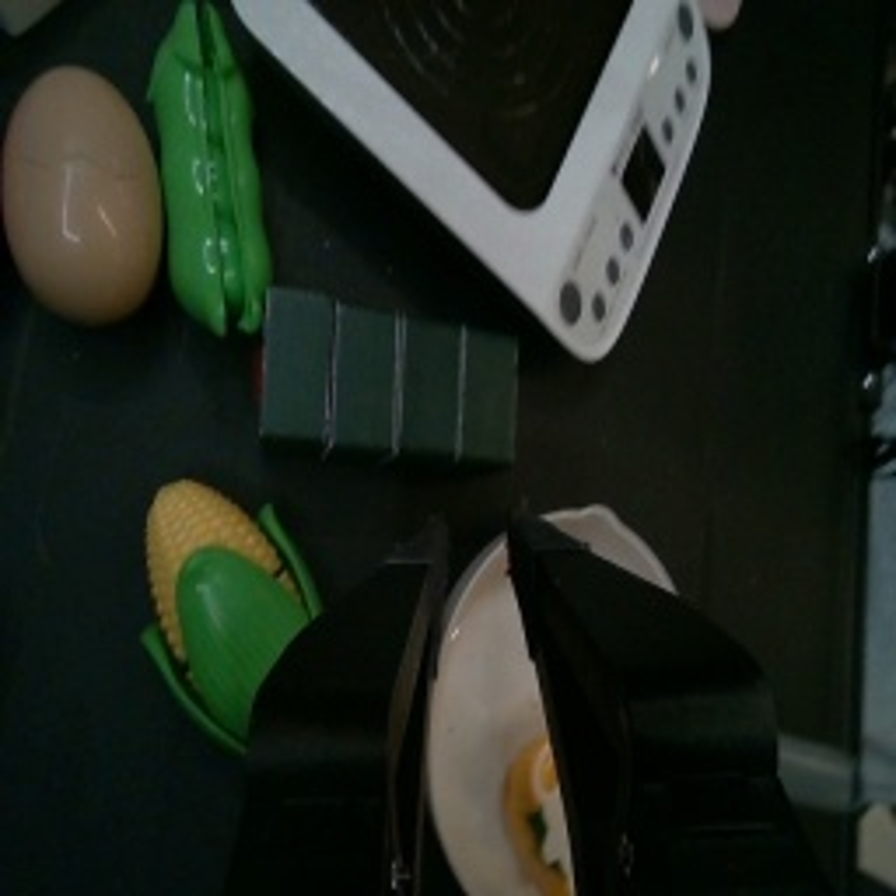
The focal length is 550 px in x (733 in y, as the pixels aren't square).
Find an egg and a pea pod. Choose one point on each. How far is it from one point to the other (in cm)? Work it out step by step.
Egg: pixel (82, 194), depth ≈ 15.5 cm
Pea pod: pixel (218, 253), depth ≈ 17.0 cm
Gap in the image plane ≈ 3.4 cm
Depth gap = 17.0 - 15.5 = 1.5 cm
Distance = √(gap in the image plane² + depth gap²) = √(3.4² + 1.5²) = 3.7 cm
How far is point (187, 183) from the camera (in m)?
0.170
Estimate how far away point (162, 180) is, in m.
0.175
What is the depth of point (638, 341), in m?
0.264
